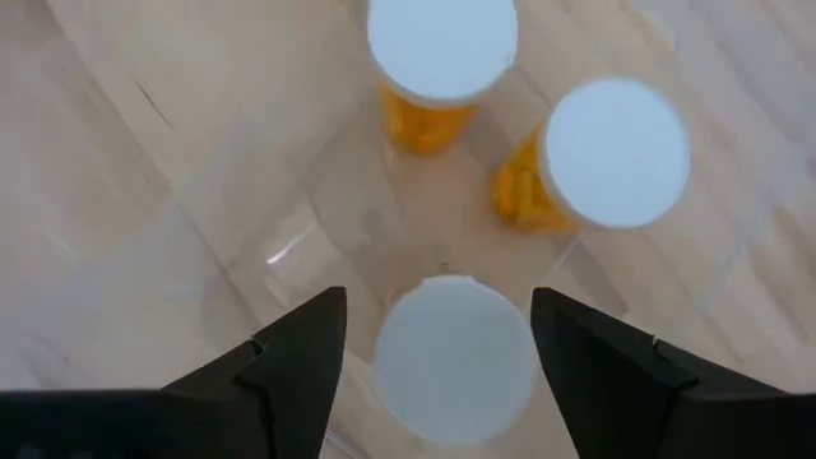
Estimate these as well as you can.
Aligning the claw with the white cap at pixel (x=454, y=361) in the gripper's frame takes 0.002 metres to the right and 0.014 metres down.
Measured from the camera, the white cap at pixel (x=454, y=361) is 0.108 metres away.
